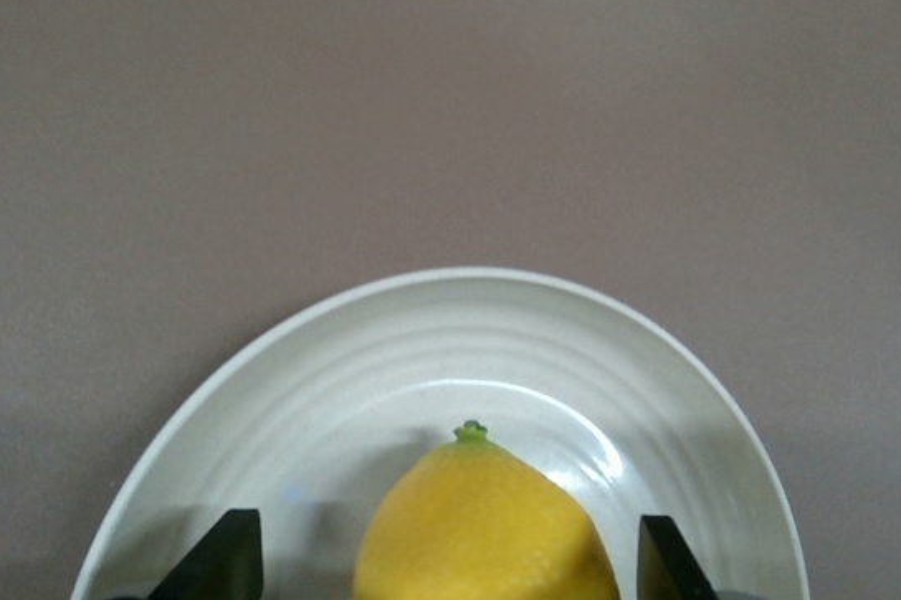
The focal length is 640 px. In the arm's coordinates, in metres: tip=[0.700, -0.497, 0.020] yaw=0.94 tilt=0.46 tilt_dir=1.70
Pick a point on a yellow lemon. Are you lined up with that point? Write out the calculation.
Yellow lemon: pixel (486, 576)
Where the gripper would land: (450, 545)
Offset right in the image ≈ -0.004 m
Offset up in the image ≈ 0.000 m
Image right, in the arm's axes = (cos(yaw), sin(yaw)) = (cos(0.94), sin(0.94)) = (0.590, 0.808)
Image up, in the arm's axes = (-sin(yaw), cos(yaw)) = (-0.808, 0.590)
Move = offset right · image right + offset up · image up = -0.004 · (0.590, 0.808) + 0.000 · (-0.808, 0.590) = (-0.002, -0.003) m
Target = tip + move = (0.700, -0.497) + (-0.002, -0.003) = (0.698, -0.500) m
Distance to move = √((-0.002)² + (-0.003)²) = 0.004 m
Lined up (within 0.02 m)? 0.004 < 0.02, so yes
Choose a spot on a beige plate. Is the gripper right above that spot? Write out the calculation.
Beige plate: pixel (452, 281)
Where the gripper would land: (450, 545)
Offset right in the image ≈ -0.001 m
Offset up in the image ≈ 0.069 m
Image right, in the arm's axes = (cos(yaw), sin(yaw)) = (cos(0.94), sin(0.94)) = (0.590, 0.808)
Image up, in the arm's axes = (-sin(yaw), cos(yaw)) = (-0.808, 0.590)
Move = offset right · image right + offset up · image up = -0.001 · (0.590, 0.808) + 0.069 · (-0.808, 0.590) = (-0.056, 0.040) m
Target = tip + move = (0.700, -0.497) + (-0.056, 0.040) = (0.644, -0.457) m
Distance to move = √((-0.056)² + 0.040²) = 0.069 m
Lined up (within 0.02 m)? 0.069 ≥ 0.02, so no
